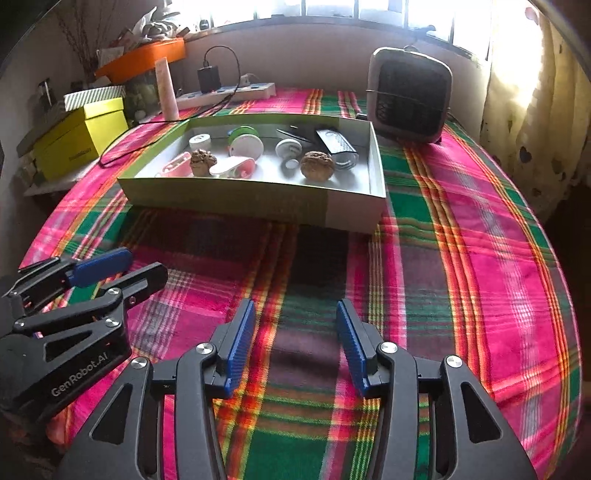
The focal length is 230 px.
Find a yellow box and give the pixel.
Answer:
(79,138)

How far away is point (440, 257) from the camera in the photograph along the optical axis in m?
0.145

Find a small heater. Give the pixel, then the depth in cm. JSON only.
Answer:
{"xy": [408, 94], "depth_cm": 21.6}

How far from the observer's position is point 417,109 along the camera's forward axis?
0.740 feet

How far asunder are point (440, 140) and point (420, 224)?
23.8 centimetres

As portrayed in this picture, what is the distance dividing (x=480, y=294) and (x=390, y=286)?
7.7cm

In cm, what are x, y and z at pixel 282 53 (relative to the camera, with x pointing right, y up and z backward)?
(-3.0, 52.8, -44.9)

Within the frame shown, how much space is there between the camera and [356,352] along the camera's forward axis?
78mm

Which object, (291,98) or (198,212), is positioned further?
(291,98)

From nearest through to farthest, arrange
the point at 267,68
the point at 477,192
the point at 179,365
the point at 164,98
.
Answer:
1. the point at 179,365
2. the point at 477,192
3. the point at 164,98
4. the point at 267,68

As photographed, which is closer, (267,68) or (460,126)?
(460,126)

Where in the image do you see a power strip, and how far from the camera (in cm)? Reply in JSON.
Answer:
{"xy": [241, 92], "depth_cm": 39.1}

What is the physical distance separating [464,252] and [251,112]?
0.368 m

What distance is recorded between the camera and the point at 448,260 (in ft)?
0.471

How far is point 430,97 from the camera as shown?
0.675 feet

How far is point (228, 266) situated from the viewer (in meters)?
0.146

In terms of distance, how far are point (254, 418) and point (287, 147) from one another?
21.7 centimetres

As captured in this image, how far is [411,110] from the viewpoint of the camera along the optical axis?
9.10 inches

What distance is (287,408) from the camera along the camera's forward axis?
3.64 inches

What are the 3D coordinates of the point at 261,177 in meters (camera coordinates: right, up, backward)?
(-0.030, 0.066, -0.206)
